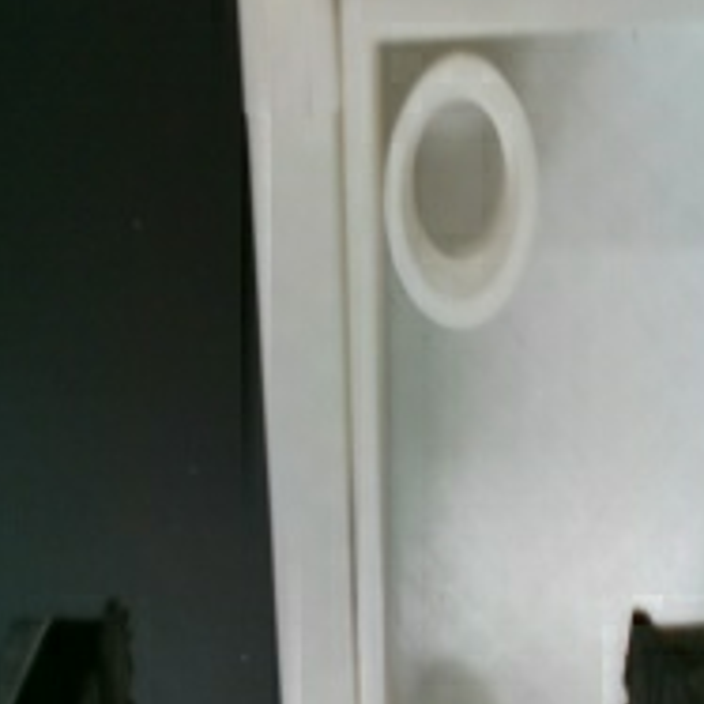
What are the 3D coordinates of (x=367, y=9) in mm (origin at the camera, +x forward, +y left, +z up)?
(127, -3, 41)

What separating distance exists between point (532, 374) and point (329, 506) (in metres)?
0.06

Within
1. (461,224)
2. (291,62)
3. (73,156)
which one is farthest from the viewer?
(73,156)

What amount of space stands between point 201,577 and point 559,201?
0.421 feet

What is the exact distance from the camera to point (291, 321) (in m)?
0.14

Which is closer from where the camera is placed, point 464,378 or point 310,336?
point 310,336

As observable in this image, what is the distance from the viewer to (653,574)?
165mm

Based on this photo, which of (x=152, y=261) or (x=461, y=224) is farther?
(x=152, y=261)

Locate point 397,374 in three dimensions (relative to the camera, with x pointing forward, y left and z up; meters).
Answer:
(0.167, -0.013, -0.004)

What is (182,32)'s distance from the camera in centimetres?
16.4

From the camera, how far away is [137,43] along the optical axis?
0.548 ft

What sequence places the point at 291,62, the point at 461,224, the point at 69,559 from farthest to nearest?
the point at 69,559 > the point at 461,224 > the point at 291,62

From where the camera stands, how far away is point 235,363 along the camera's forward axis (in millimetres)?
180

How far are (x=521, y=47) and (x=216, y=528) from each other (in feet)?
0.40

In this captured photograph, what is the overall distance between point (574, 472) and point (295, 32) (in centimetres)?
9.9

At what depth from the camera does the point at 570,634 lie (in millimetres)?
173

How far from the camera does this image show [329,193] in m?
0.14

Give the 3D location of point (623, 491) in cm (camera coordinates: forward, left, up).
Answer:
(16.3, -7.3, -2.1)

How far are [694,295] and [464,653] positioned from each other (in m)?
0.08

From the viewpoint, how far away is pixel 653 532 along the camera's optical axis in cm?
16.3

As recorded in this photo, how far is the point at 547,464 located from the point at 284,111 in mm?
90

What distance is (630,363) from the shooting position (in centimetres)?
15.6

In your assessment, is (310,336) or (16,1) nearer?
(310,336)
